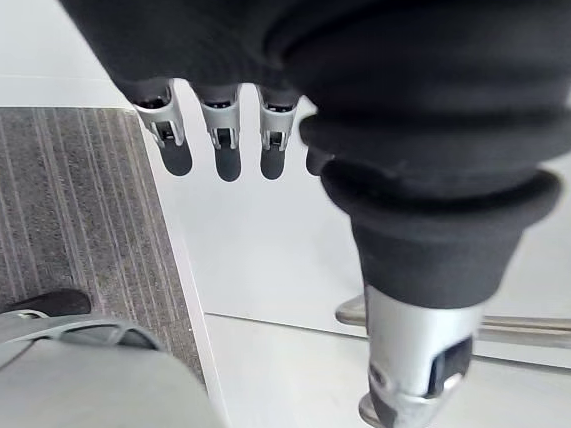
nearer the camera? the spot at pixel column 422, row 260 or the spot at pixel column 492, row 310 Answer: spot at pixel column 422, row 260
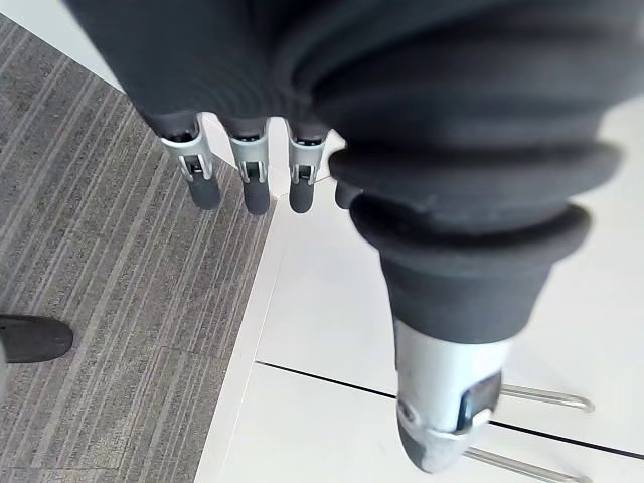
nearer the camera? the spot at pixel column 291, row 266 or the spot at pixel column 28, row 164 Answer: spot at pixel column 28, row 164
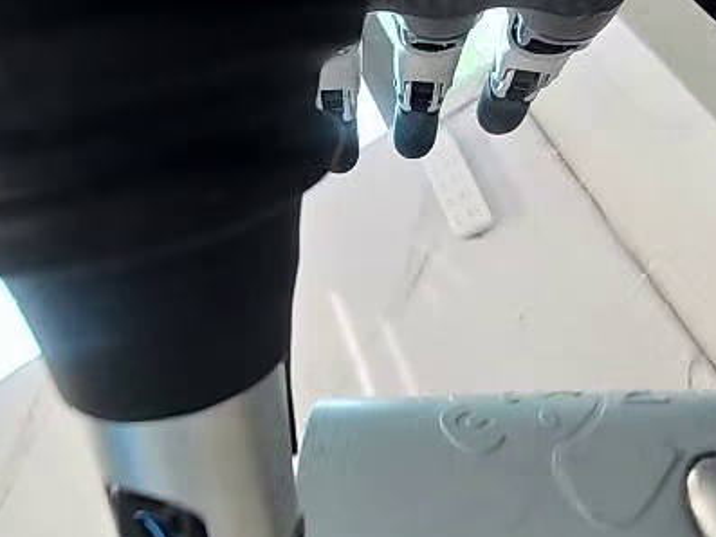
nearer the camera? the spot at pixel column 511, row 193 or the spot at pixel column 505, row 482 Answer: spot at pixel column 505, row 482
